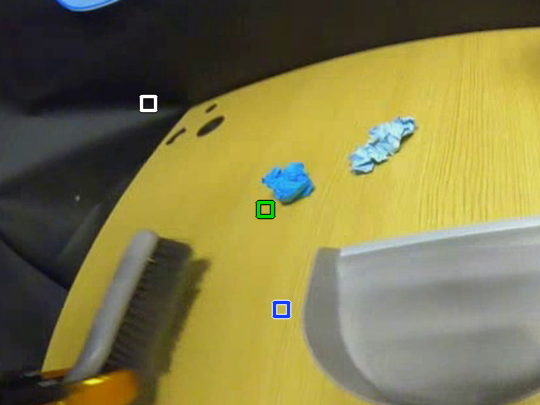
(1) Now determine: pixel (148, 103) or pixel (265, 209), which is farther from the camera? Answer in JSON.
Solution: {"value": "pixel (148, 103)"}
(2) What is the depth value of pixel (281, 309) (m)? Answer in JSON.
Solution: {"value_m": 0.317}
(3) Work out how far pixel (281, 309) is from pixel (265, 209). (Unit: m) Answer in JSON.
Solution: {"value_m": 0.139}
